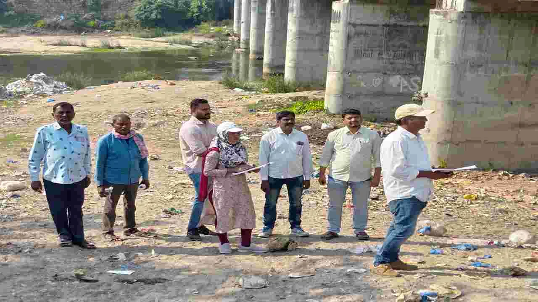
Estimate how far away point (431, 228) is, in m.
7.492
